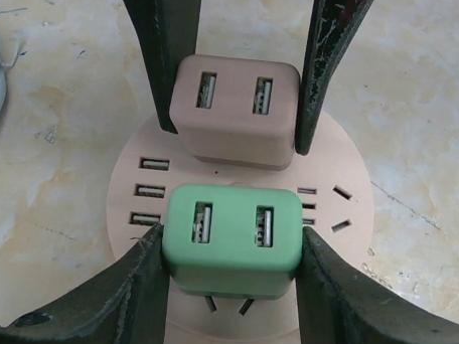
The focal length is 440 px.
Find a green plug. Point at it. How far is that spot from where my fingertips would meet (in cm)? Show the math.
Where the fingertips would meet: pixel (233, 237), depth ≈ 14.9 cm
Green plug: pixel (234, 225), depth ≈ 12.4 cm
Ahead = object depth − fingertip depth = 12.4 − 14.9 = -2.5 cm
Right of the fingertips ≈ 0.0 cm
Down from the fingertips ≈ -0.7 cm
Straight-line distance = √(ahead² + right² + down²) = √((-2.5)² + 0.0² + (-0.7)²) = 2.6 cm
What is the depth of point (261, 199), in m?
0.128
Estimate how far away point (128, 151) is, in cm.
18.4
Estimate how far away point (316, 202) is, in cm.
17.7
